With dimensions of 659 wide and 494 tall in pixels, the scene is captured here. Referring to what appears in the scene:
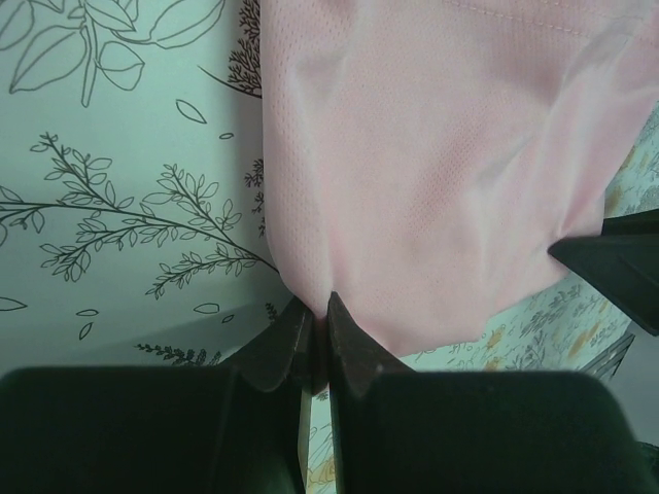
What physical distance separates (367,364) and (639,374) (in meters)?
0.79

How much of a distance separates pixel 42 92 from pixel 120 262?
43 mm

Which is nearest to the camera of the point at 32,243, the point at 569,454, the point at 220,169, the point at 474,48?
the point at 569,454

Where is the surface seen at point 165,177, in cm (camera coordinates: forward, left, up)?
(10.3, 4.0, 1.9)

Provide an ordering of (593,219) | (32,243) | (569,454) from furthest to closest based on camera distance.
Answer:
(593,219) > (32,243) > (569,454)

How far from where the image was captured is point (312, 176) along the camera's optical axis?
0.12 metres

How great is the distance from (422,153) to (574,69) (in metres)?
0.10

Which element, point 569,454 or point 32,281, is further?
point 32,281

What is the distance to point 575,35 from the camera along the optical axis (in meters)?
0.17

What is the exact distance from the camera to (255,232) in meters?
0.13

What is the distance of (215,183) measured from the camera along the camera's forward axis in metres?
0.11

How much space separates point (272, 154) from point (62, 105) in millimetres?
50

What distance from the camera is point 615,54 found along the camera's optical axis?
20.7cm

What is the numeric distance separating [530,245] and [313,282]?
0.16m

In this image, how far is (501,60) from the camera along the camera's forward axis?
156mm

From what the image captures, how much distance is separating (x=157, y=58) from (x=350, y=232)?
81mm

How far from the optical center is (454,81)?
148mm

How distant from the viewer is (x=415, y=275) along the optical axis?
0.18m

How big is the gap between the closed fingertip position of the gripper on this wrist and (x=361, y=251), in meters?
0.03

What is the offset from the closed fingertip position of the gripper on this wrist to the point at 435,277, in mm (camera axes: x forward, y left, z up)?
(35, -53, 6)

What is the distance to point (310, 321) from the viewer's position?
0.403ft

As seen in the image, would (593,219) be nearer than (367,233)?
No

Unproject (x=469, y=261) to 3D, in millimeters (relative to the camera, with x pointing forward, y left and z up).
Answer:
(195, -71, -5)

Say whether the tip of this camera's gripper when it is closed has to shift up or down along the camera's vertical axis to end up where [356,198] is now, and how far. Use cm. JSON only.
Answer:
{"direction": "up", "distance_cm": 3.6}

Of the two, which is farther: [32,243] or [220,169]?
[220,169]

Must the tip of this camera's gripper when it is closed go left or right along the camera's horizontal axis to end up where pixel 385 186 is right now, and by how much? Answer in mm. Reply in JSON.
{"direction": "right", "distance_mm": 25}

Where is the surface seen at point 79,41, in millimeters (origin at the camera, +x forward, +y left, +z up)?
(82, 49, 43)
